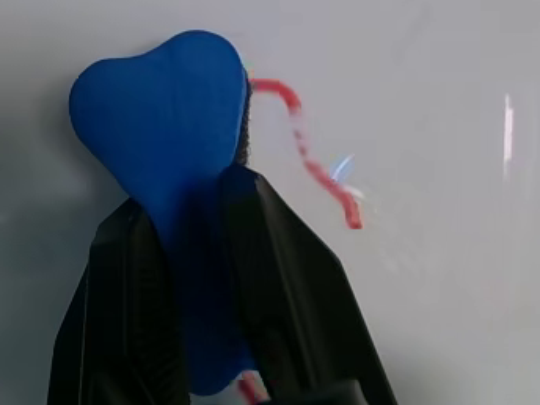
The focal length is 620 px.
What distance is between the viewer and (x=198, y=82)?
5.04 inches

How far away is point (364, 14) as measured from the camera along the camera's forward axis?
15.8 centimetres

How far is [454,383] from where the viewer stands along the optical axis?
6.15 inches

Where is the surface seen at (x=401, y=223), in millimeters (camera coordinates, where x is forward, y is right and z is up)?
(157, 31, -5)

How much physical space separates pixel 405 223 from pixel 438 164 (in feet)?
0.054

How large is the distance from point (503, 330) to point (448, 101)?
5.5cm

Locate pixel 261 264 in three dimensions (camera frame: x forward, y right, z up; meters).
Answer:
(0.093, -0.002, -0.009)

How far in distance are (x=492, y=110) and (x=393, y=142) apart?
0.077 feet

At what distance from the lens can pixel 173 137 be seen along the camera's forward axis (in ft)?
0.410

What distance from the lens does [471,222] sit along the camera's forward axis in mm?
155

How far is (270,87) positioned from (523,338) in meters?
0.083

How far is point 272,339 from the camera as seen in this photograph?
86mm

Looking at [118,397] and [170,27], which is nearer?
[118,397]

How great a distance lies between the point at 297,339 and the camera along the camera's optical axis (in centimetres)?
8.3

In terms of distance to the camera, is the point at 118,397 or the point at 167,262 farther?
the point at 167,262

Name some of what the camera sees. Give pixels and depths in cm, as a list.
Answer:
- short red squiggle (330, 182): 15.9 cm
- blue eraser (160, 110): 12.6 cm

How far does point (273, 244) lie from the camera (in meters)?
0.096

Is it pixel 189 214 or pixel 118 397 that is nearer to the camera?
pixel 118 397
